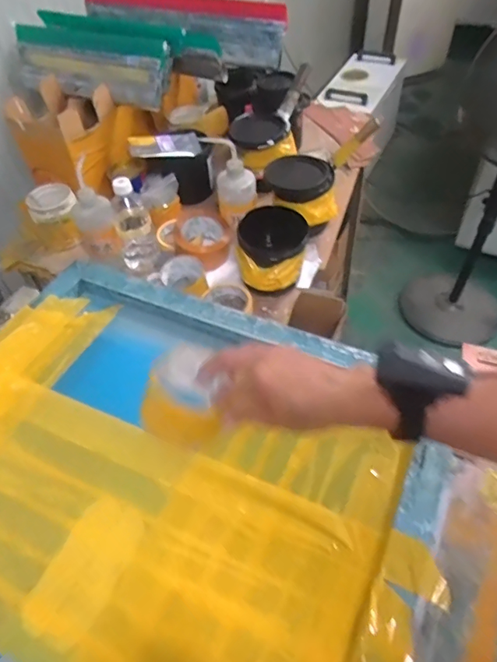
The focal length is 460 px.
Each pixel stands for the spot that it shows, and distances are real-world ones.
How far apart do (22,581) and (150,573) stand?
154 mm

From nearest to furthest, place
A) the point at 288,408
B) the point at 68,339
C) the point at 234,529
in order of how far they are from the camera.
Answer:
1. the point at 288,408
2. the point at 234,529
3. the point at 68,339

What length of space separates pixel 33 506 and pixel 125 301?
1.156ft

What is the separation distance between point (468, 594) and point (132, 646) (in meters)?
0.375

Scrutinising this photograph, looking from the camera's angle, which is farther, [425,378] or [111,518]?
[111,518]

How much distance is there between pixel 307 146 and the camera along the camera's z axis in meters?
1.219

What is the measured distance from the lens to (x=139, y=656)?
0.496 metres

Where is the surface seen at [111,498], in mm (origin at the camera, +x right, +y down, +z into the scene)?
(-179, 220, 604)

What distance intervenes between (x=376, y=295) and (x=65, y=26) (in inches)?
57.34

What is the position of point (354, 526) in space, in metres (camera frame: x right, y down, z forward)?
(0.128, 0.238, 0.559)

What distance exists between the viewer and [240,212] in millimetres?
887

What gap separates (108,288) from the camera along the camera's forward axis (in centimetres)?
80.9

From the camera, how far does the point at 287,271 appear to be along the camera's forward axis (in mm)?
783

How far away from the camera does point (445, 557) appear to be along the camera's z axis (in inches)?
21.19

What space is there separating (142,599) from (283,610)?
0.162m

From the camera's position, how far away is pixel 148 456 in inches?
24.95

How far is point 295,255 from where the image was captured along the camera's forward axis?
783 millimetres

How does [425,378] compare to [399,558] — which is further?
[399,558]

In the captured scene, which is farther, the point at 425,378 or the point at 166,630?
the point at 166,630

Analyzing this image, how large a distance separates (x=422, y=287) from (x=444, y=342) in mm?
284

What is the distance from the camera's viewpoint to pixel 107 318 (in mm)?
816

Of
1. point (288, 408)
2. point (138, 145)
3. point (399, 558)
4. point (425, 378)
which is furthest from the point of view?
point (138, 145)

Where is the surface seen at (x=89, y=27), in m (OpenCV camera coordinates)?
(-0.344, -0.655, 0.995)
